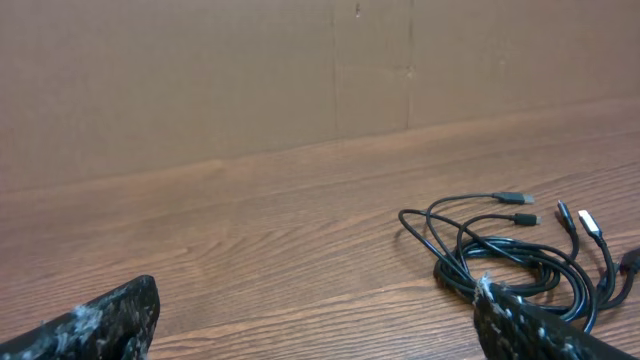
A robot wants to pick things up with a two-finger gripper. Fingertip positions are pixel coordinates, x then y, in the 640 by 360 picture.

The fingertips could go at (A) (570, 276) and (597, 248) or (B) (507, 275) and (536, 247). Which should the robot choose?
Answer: B

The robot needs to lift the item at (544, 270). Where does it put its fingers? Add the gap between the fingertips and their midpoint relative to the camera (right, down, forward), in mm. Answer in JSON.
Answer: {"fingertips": [[508, 286], [575, 258]], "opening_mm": 83, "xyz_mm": [209, 86, 302]}

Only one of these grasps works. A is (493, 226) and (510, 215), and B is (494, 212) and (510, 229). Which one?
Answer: B

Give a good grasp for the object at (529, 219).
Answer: [[503, 209], [505, 232]]

